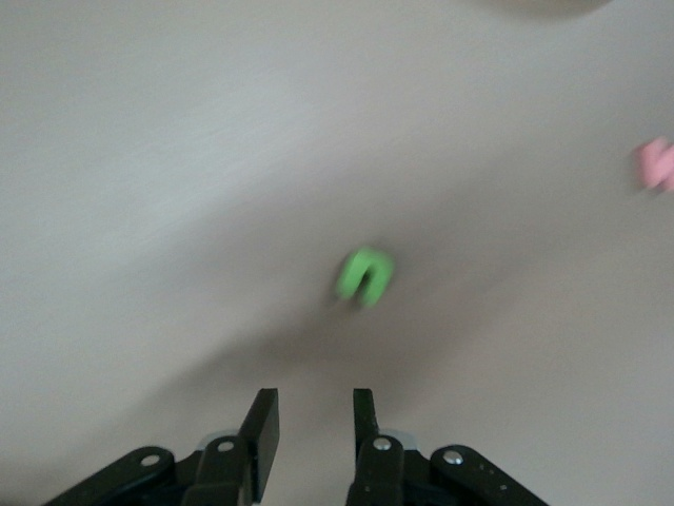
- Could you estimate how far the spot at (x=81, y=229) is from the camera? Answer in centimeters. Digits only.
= 19.7
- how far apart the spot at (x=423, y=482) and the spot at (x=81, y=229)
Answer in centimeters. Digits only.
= 18.8
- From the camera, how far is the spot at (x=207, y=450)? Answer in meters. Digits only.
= 0.115
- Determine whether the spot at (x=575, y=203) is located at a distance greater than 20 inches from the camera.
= nope
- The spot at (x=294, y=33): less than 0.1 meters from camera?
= nope
